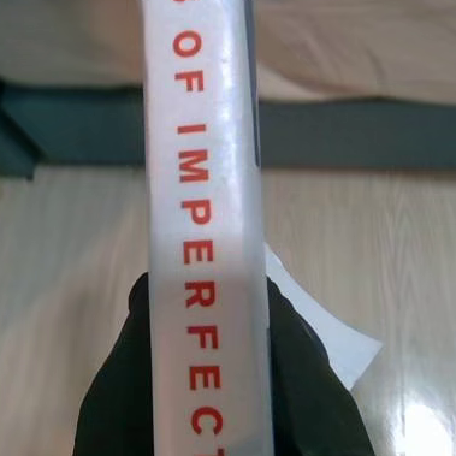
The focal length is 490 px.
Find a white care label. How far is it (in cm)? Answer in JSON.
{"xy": [214, 450], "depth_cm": 6.2}
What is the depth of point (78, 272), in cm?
87.3
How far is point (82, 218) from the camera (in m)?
0.92
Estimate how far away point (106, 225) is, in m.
0.90
